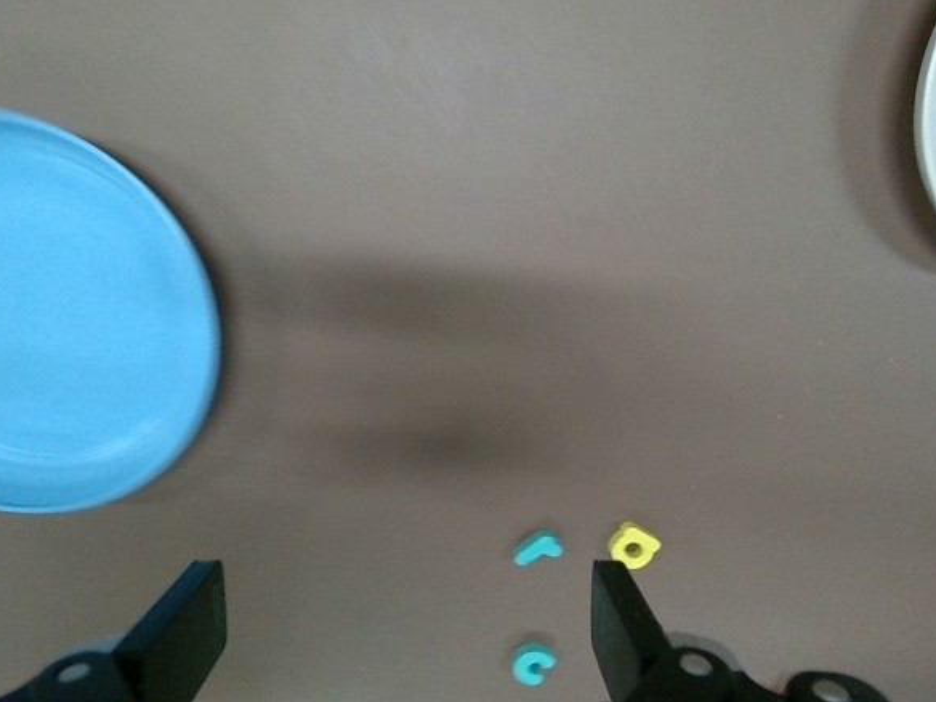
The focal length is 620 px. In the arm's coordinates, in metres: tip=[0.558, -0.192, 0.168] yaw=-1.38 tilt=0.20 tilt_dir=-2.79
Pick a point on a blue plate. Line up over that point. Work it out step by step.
Blue plate: at (76, 322)
Spot straight below the gripper: (417, 361)
Offset right in the picture ≈ -0.174 m
Offset up in the picture ≈ 0.027 m
Picture right, in the arm's axes = (cos(yaw), sin(yaw)) = (cos(-1.38), sin(-1.38)) = (0.190, -0.982)
Picture up, in the arm's axes = (-sin(yaw), cos(yaw)) = (0.982, 0.190)
Move = offset right × picture right + offset up × picture up = -0.174 × (0.190, -0.982) + 0.027 × (0.982, 0.190) = (-0.007, 0.176) m
Goal = tip + move = (0.558, -0.192) + (-0.007, 0.176) = (0.551, -0.016) m
Length of the move = √((-0.007)² + 0.176²) = 0.176 m
Lined up already (within 0.02 m)? 0.176 ≥ 0.02, so no
